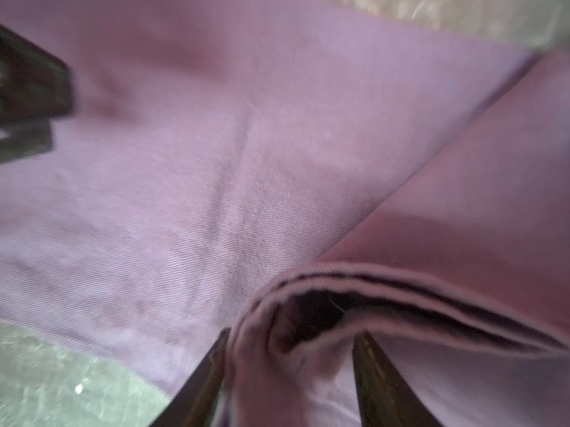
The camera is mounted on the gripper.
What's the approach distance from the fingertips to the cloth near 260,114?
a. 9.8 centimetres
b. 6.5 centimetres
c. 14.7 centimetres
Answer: a
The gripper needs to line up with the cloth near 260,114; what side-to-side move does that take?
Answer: 2.0 centimetres to the left.
